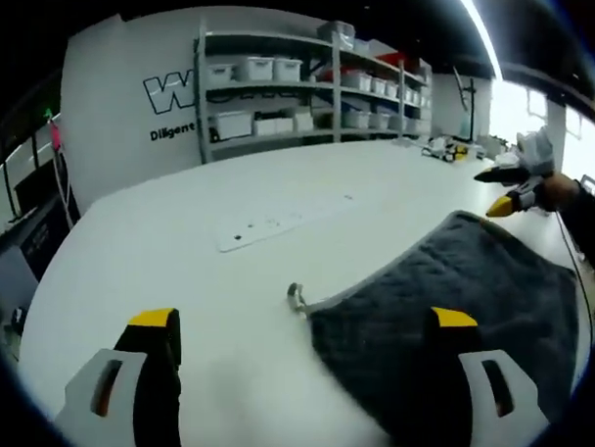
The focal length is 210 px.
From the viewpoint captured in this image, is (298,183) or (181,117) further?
(181,117)

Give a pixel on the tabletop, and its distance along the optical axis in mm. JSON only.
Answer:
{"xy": [210, 271], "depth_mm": 231}

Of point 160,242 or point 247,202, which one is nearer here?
point 160,242

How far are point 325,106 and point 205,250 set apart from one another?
311.6cm

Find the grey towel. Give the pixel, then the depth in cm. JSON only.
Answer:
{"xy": [454, 290], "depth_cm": 16.2}

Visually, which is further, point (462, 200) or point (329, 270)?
point (462, 200)

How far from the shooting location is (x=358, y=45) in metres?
1.937

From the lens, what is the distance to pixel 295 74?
1725 mm

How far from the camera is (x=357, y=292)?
185mm

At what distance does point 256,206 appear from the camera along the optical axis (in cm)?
38.3

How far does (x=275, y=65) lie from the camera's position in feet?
5.218

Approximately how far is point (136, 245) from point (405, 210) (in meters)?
0.486

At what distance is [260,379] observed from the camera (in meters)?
0.122

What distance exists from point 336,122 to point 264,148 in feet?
3.133

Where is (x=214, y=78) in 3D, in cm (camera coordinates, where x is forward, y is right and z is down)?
(149.3, -78.6, -135.1)

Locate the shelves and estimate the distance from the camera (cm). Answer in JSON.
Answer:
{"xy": [317, 85], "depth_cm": 187.4}

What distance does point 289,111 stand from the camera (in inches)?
94.30

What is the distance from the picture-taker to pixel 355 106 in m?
3.081

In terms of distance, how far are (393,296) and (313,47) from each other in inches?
105.72

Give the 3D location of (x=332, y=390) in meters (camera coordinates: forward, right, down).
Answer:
(0.113, 0.024, 0.121)
